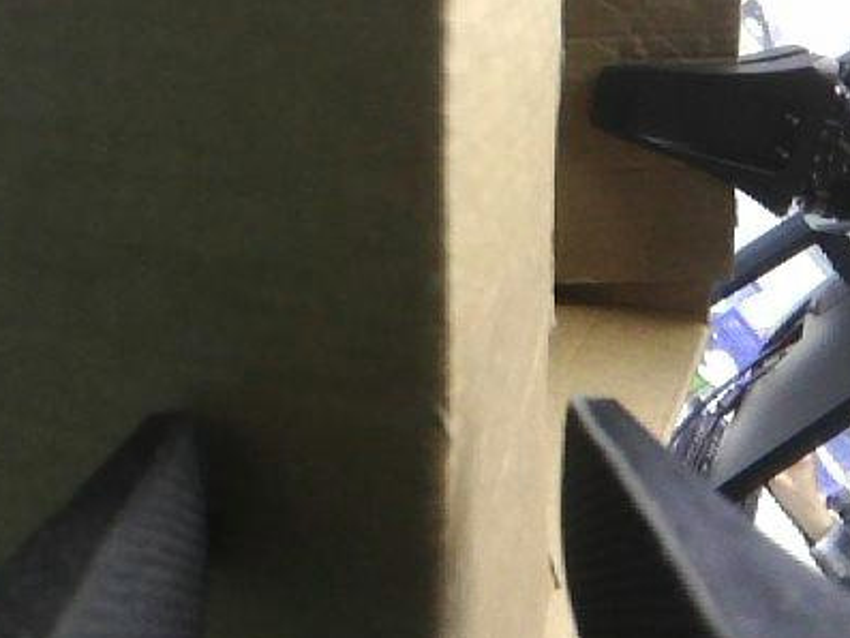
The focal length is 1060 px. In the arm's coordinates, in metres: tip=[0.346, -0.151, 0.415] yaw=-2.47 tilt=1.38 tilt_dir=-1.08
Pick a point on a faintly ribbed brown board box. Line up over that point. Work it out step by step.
Faintly ribbed brown board box: at (155, 52)
Where the gripper would land: (386, 481)
Gap right in the picture ≈ -0.048 m
Gap up in the picture ≈ 0.019 m
Picture right, in the arm's axes = (cos(yaw), sin(yaw)) = (cos(-2.47), sin(-2.47)) = (-0.783, -0.622)
Picture up, in the arm's axes = (-sin(yaw), cos(yaw)) = (0.622, -0.783)
Move = gap right × picture right + gap up × picture up = -0.048 × (-0.783, -0.622) + 0.019 × (0.622, -0.783) = (0.049, 0.015) m
Target = tip + move = (0.346, -0.151) + (0.049, 0.015) = (0.395, -0.136) m
Distance to move = √(0.049² + 0.015²) = 0.051 m
Already lined up (within 0.02 m)? 0.051 ≥ 0.02, so no
